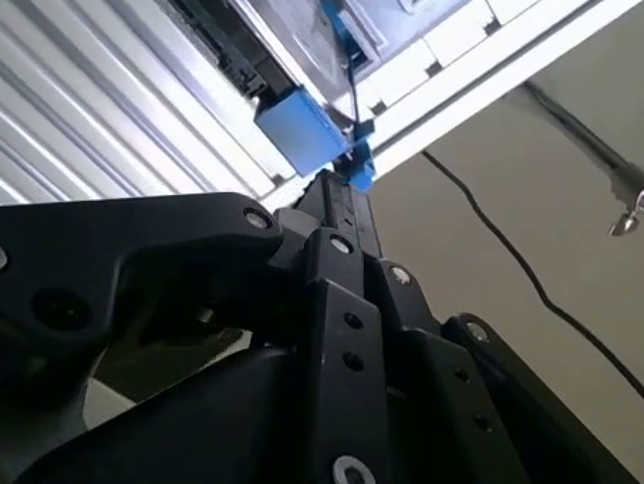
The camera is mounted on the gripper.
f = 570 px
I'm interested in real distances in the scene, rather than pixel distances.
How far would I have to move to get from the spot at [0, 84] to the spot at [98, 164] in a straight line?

Roughly 7.3 centimetres in a straight line.

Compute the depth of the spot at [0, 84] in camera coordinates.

Close to 33.3 centimetres.

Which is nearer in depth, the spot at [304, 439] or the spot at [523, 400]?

The spot at [304, 439] is nearer the lens.

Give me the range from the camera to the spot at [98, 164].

That's 36.8 centimetres.

